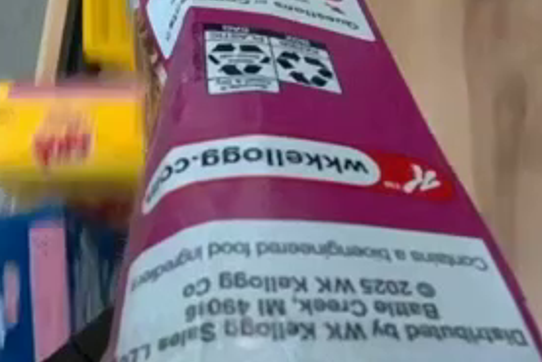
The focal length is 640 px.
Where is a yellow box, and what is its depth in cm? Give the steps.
Position in the image: (65, 126)
Endpoints: (63, 198), (65, 86)
Apparent span = √((65 - 63)² + (198 - 86)²) = 112 px
Actual span ≈ 4.2 cm
Distance = focal length × actual span / apparent span = 640 × 4.2 / 112 = 24.0 cm
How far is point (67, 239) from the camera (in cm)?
23.2
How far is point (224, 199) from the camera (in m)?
0.071
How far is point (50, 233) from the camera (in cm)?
23.0
